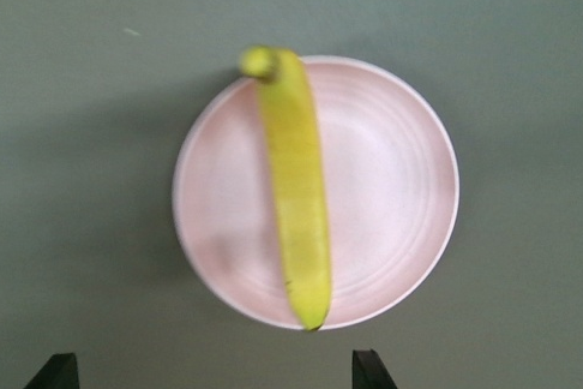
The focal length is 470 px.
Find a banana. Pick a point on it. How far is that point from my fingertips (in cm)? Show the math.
Where the fingertips would meet: at (215, 359), depth ≈ 16.4 cm
Banana: at (284, 97), depth ≈ 29.0 cm
Ahead = object depth - fingertip depth = 29.0 - 16.4 = 12.6 cm
Right of the fingertips ≈ 3.5 cm
Down from the fingertips ≈ -11.8 cm
Total distance = √(ahead² + right² + down²) = √(12.6² + 3.5² + (-11.8)²) = 17.6 cm
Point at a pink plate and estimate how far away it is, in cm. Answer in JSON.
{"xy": [391, 175], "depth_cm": 34.6}
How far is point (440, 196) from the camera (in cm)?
34.2
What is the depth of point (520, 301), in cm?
37.6
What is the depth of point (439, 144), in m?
0.331
